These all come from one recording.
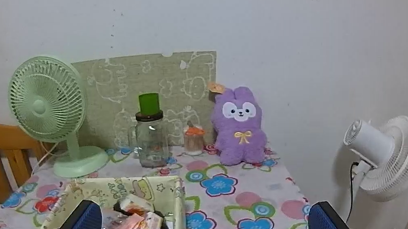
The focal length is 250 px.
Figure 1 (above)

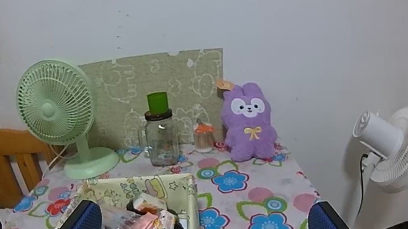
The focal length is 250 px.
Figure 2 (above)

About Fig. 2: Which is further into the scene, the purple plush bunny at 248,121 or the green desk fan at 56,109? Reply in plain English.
The purple plush bunny.

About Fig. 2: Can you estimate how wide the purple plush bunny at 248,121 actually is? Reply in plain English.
My estimate is 122 millimeters.

